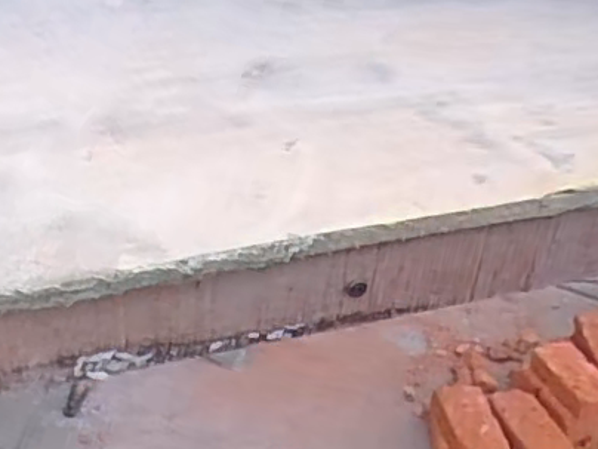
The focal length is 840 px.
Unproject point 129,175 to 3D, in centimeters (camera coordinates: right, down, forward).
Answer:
(-6.2, -1.8, 30.4)

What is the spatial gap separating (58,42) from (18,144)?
0.395ft

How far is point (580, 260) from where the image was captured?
34.6 centimetres

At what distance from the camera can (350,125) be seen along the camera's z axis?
1.154 feet

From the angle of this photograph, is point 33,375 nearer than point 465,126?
Yes

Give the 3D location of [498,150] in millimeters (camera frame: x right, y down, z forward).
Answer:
(78, -29, 343)

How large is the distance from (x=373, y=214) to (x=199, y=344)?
0.07m

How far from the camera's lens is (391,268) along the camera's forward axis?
0.30 m

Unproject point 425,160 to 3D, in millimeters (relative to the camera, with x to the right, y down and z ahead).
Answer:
(48, -24, 328)

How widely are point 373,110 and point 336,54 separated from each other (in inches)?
3.00

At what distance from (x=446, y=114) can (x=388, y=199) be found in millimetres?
86

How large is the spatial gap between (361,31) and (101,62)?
15.0 centimetres

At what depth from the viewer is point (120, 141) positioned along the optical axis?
327 millimetres

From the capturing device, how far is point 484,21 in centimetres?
51.6

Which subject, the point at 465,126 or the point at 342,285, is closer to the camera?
the point at 342,285

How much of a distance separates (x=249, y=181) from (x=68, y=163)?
69 mm

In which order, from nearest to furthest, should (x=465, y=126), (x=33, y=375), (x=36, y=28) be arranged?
(x=33, y=375)
(x=465, y=126)
(x=36, y=28)

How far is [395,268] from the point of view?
305mm

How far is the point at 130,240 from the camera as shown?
0.27 m

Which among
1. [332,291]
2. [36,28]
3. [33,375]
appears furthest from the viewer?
[36,28]

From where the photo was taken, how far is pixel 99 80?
1.253ft

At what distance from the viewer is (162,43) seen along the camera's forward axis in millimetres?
430

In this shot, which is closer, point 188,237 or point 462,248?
point 188,237
